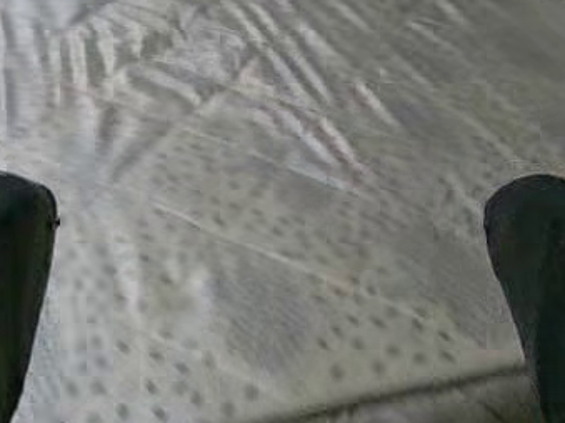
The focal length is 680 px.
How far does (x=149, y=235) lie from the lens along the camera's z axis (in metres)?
0.47

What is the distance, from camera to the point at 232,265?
0.46m

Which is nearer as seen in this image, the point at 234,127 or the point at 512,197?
the point at 512,197

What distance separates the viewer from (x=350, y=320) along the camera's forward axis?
17.30 inches

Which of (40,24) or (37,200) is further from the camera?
(40,24)

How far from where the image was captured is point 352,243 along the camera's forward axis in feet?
1.61

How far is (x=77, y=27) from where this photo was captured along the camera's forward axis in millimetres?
669

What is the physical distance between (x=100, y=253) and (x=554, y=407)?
1.267 feet

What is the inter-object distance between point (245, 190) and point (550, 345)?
43.2 cm

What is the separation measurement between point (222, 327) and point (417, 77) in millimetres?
388

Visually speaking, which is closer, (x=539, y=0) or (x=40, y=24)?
(x=40, y=24)

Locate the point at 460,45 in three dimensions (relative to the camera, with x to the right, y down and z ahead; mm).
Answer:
(198, -186, 769)

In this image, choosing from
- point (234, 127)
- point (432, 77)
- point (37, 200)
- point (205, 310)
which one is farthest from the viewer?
point (432, 77)

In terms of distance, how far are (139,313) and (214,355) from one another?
53mm

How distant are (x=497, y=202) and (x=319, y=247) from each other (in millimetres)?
379

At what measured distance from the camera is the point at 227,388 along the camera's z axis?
0.39 metres

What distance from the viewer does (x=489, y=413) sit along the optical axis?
0.42 meters

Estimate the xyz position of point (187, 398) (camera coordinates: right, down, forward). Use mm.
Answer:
(-53, 102, 379)

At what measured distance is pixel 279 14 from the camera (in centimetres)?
76.2

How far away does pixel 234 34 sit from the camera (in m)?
0.71

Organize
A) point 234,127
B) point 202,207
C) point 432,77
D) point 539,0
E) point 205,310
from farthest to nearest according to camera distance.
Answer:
point 539,0, point 432,77, point 234,127, point 202,207, point 205,310

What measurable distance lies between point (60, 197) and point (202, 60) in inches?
9.36

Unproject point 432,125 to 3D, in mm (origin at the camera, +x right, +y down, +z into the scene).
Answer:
(135, -79, 628)
